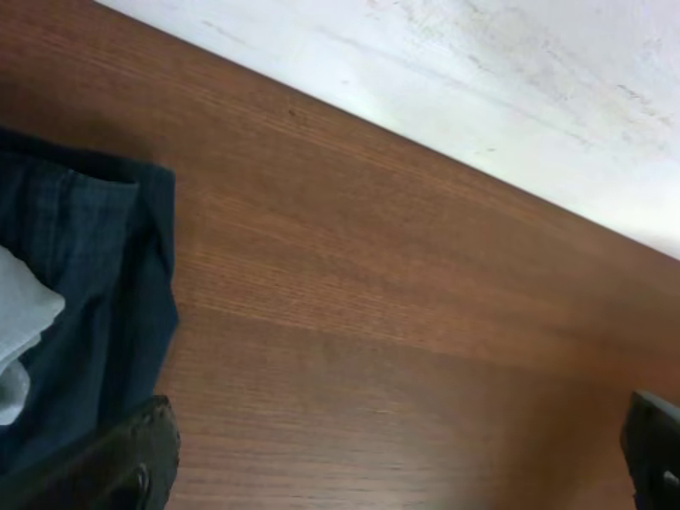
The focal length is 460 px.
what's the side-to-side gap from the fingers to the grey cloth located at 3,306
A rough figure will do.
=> left: 0.14 m
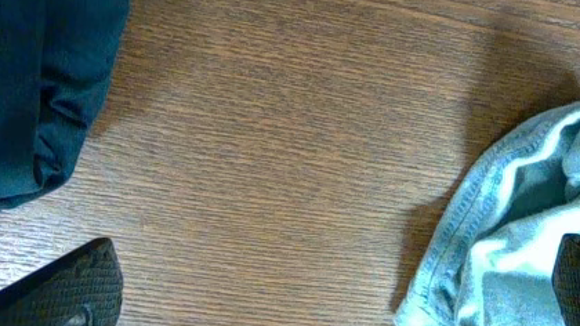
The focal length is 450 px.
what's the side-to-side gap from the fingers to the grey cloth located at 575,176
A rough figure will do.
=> right: 0.08 m
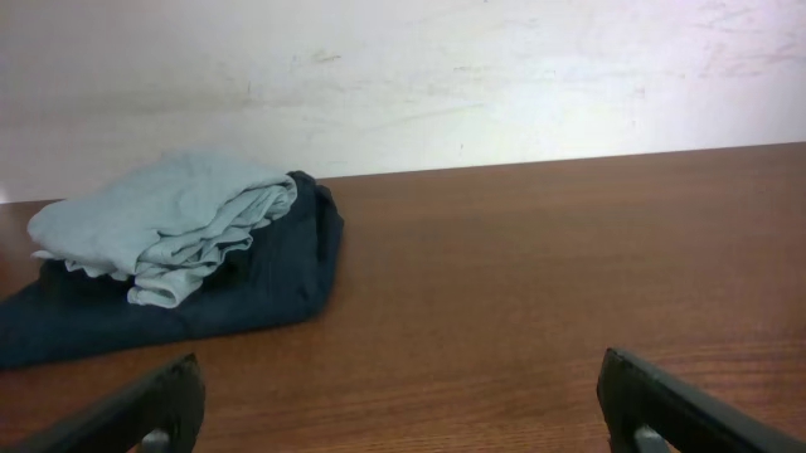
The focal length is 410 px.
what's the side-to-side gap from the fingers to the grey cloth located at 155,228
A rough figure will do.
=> left: 0.20 m
